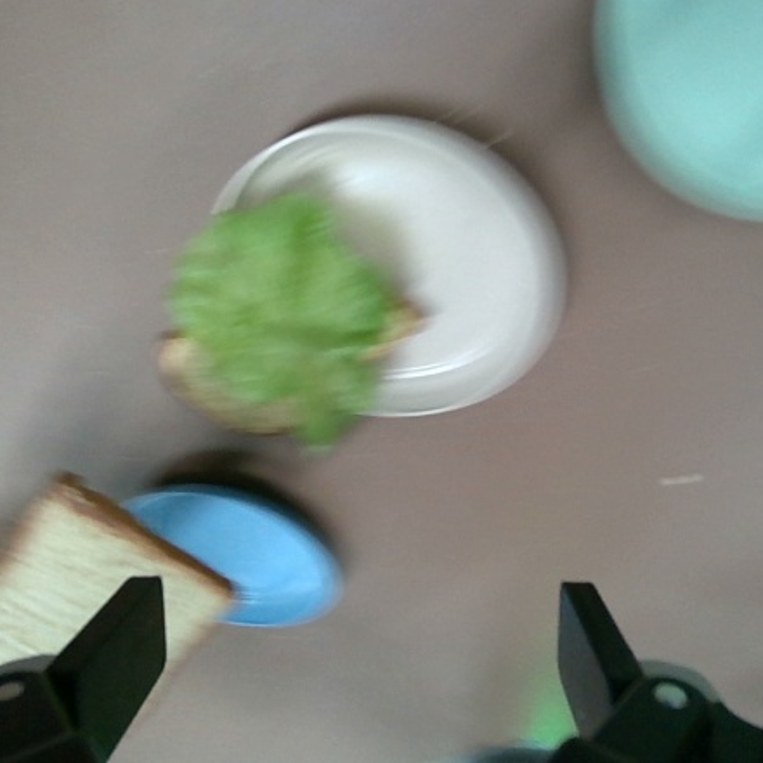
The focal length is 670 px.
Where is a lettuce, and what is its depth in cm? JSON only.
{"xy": [286, 313], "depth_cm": 37.4}
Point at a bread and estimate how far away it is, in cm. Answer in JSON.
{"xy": [73, 547], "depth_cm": 41.1}
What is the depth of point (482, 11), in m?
0.32
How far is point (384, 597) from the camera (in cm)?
63.9
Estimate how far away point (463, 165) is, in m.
0.36
